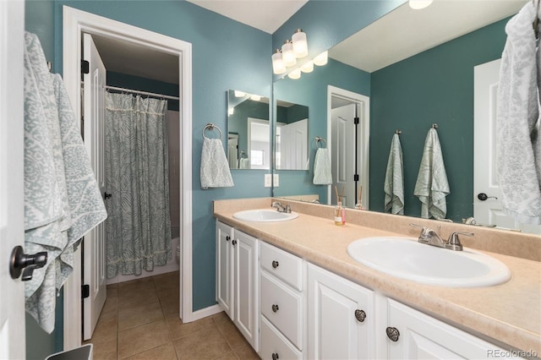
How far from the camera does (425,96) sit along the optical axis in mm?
1120

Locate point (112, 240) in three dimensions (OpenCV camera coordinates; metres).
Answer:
(-1.70, 0.65, 2.53)

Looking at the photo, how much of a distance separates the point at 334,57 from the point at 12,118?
66.0 inches

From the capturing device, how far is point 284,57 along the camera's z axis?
188 cm

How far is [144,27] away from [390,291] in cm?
207

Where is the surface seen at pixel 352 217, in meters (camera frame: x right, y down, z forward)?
(0.50, 0.23, 1.44)

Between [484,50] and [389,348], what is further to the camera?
[484,50]

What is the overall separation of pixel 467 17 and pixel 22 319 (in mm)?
1768

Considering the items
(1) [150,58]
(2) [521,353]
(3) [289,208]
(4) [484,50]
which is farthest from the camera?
(1) [150,58]

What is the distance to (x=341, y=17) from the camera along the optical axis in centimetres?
157

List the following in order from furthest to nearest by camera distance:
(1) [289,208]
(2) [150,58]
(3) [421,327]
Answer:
(2) [150,58] > (1) [289,208] > (3) [421,327]

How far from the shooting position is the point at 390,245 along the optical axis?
40.4 inches

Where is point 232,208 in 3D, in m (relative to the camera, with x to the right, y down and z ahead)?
(-0.31, 0.23, 1.93)

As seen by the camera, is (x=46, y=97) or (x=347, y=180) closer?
(x=46, y=97)

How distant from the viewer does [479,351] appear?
0.51 meters

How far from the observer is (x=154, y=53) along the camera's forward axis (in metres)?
2.46

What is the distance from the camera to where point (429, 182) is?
111 cm

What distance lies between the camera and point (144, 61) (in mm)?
2646

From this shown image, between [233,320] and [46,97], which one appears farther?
[233,320]

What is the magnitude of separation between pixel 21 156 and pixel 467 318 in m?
1.03

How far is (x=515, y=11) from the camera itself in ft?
2.82

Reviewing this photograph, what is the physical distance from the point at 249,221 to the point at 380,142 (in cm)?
90

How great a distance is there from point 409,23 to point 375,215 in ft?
3.34
